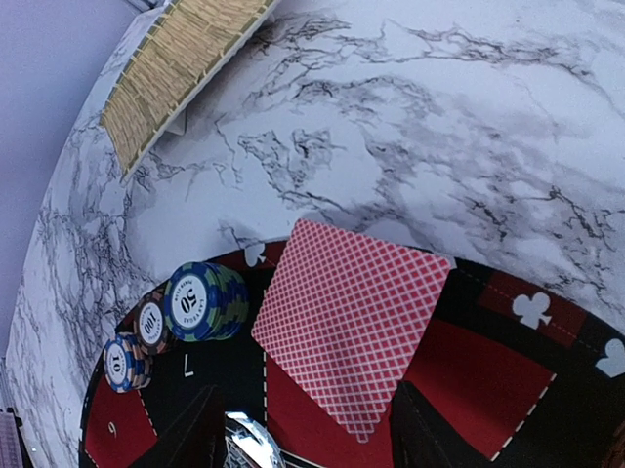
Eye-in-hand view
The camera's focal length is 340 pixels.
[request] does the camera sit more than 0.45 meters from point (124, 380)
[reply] no
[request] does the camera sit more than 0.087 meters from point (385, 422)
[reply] yes
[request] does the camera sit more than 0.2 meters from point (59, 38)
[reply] yes
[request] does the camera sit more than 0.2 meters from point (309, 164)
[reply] no
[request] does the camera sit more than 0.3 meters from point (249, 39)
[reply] no
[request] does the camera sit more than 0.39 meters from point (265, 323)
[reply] no
